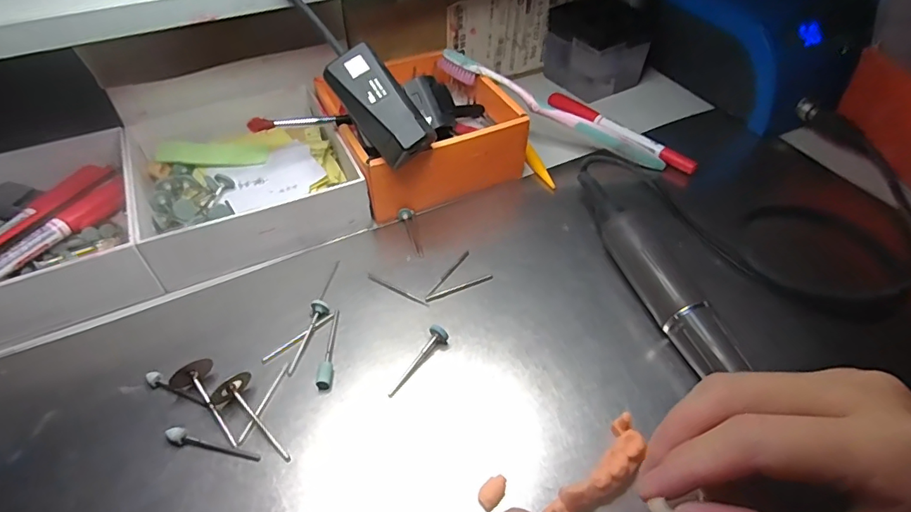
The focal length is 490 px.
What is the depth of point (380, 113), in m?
0.271
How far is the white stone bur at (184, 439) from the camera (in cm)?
22.5
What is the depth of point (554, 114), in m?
0.364
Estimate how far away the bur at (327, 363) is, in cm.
25.9
